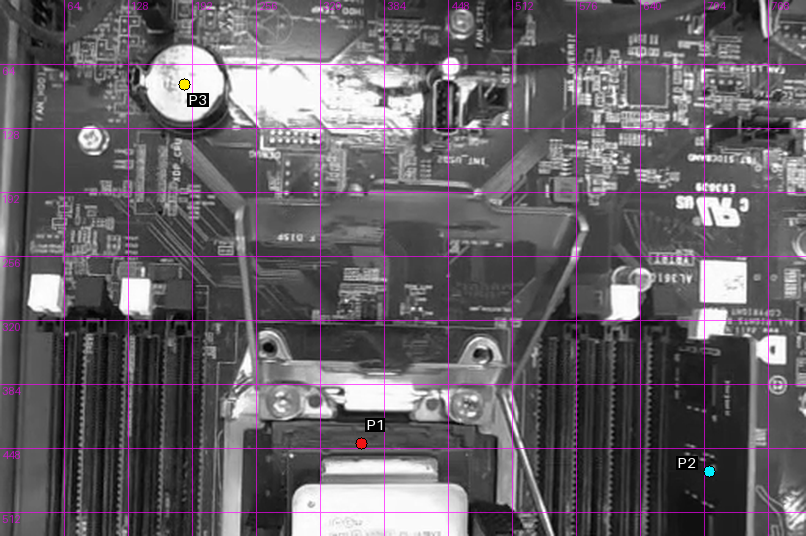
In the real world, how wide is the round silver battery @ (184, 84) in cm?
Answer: 2.4 cm
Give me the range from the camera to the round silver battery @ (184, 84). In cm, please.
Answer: 15.5 cm
